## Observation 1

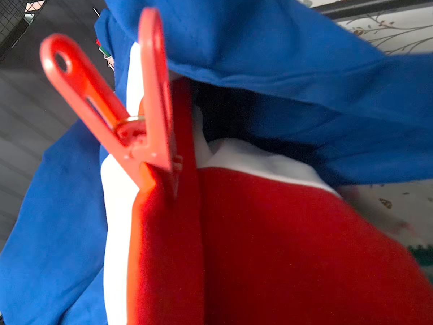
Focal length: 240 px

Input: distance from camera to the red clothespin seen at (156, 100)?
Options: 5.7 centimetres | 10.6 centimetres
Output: 5.7 centimetres
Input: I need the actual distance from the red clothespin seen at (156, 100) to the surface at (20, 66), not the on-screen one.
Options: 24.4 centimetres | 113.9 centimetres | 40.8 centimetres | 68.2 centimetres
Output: 68.2 centimetres
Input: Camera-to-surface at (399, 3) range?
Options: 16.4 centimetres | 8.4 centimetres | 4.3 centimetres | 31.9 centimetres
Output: 31.9 centimetres
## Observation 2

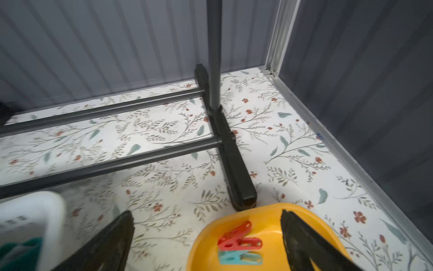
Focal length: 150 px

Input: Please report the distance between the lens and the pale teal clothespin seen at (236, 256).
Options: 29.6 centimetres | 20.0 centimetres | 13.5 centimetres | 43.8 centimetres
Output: 20.0 centimetres
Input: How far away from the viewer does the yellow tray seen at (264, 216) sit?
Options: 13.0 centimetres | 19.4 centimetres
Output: 19.4 centimetres
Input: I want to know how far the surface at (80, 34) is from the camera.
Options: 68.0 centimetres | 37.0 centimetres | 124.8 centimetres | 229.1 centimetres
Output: 37.0 centimetres
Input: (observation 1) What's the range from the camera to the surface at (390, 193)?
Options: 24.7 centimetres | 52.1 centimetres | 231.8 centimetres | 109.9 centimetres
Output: 24.7 centimetres
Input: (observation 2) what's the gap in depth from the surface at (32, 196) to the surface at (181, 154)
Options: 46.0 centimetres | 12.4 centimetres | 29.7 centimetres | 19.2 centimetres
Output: 12.4 centimetres
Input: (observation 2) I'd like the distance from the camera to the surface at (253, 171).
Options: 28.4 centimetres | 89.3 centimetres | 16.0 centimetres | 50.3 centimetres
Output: 28.4 centimetres
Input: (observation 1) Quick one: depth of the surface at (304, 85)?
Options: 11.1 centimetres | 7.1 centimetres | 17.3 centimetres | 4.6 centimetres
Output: 11.1 centimetres
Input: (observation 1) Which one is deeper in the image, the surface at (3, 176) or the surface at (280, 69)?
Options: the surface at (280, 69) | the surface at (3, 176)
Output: the surface at (3, 176)
